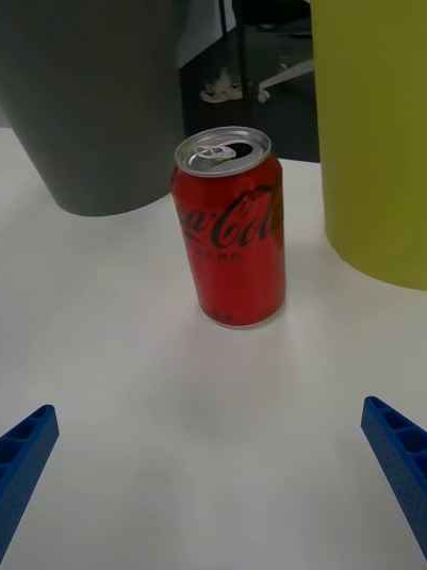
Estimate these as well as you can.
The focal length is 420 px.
The spot at pixel x=30, y=234 and the spot at pixel x=25, y=299: which one is nearer to the camera? Answer: the spot at pixel x=25, y=299
For this image, is the spot at pixel x=332, y=501 less than 6 in away from the camera? Answer yes or no. Answer: no
How far off is the spot at pixel x=196, y=341 from whoever took this picture? Answer: 11.6 in
Which has more distance from the camera: the spot at pixel x=36, y=327 or the spot at pixel x=101, y=147? Answer: the spot at pixel x=101, y=147
distance camera the spot at pixel x=159, y=279 Answer: 13.7 in
Roughly how far is the spot at pixel x=101, y=147 from the spot at pixel x=332, y=501 in the actual scene? Answer: 13.1 in
